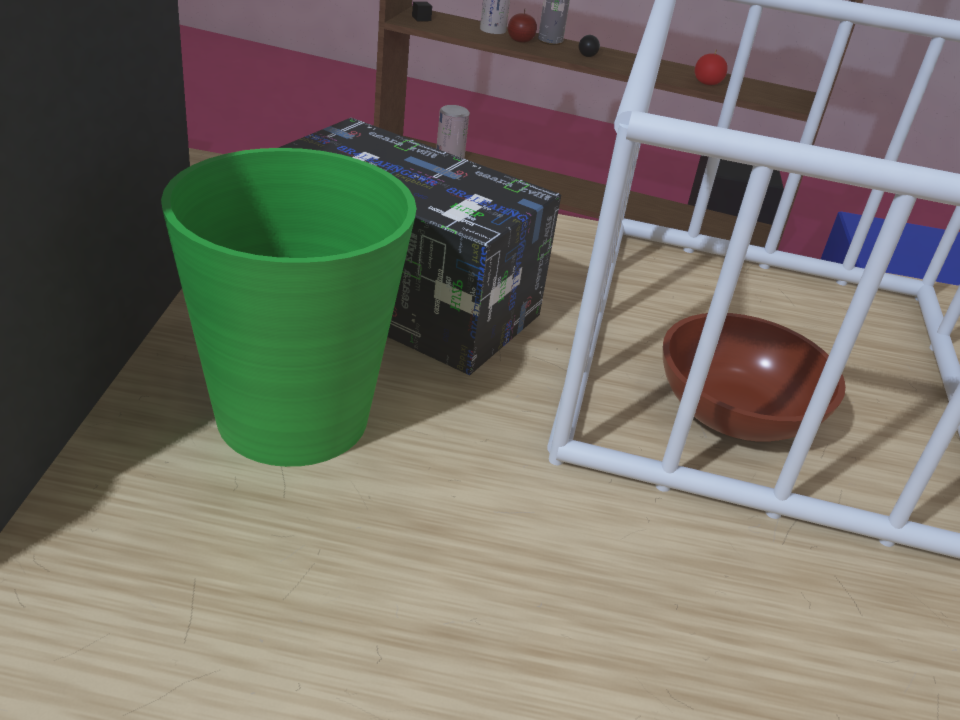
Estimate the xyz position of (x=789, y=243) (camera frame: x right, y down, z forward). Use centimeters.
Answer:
(89.6, -33.7, 267.9)

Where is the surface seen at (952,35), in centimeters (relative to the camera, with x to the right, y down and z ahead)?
(23.5, -16.1, 46.0)

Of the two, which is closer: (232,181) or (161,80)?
(232,181)

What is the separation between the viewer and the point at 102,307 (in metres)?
0.379

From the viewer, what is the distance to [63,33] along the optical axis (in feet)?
1.034

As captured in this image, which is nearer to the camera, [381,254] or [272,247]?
[381,254]

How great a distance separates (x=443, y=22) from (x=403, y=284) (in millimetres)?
1674

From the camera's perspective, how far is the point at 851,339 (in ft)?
1.069

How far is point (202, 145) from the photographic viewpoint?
276.2 cm

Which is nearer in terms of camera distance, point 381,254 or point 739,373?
point 381,254

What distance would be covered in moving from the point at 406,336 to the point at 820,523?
201 millimetres

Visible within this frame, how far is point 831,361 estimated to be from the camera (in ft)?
1.094

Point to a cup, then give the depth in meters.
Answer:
[289, 314], 0.316 meters

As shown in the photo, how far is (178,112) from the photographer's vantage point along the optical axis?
1.394 ft

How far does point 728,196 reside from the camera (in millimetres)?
2248

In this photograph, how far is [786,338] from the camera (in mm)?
444

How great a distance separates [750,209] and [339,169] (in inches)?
6.37

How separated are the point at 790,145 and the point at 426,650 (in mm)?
202
